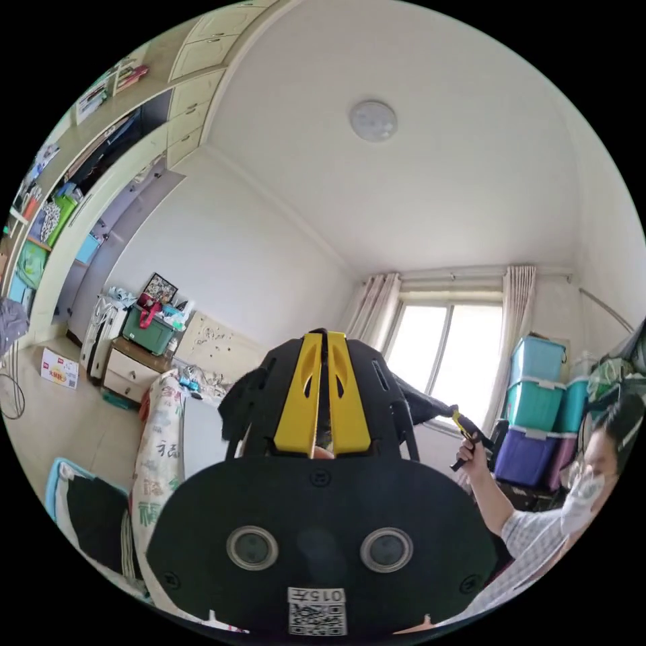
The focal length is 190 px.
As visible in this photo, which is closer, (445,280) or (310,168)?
(310,168)

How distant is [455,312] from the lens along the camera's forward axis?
7.573ft

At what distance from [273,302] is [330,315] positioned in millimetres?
1070

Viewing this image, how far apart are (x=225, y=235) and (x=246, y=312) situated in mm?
1040

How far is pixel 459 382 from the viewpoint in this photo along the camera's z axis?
1830 millimetres

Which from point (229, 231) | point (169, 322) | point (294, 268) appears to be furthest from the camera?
point (294, 268)

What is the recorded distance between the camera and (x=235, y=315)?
2.231 meters

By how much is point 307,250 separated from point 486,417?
10.299ft

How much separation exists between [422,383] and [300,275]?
7.546 feet

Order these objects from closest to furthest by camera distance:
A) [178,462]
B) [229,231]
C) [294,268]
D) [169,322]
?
[178,462]
[169,322]
[229,231]
[294,268]

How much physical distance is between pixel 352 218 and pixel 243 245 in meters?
1.503

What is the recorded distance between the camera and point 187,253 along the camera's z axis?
1.767 m

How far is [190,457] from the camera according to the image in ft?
2.090

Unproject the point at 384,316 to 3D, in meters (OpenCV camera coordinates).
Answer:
(0.861, -0.186, 2.692)

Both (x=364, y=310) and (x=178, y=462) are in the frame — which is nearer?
(x=178, y=462)

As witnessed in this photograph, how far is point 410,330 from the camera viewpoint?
2.681m

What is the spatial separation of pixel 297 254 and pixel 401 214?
1.585m

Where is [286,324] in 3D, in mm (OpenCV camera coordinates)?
(-579, -68, 2725)

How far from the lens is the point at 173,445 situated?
2.140 feet

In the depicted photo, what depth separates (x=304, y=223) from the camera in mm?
2654

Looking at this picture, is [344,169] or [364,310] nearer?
[344,169]

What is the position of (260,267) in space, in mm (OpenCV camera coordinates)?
(-883, -836, 2394)

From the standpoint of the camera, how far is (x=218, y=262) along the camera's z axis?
2.027 metres
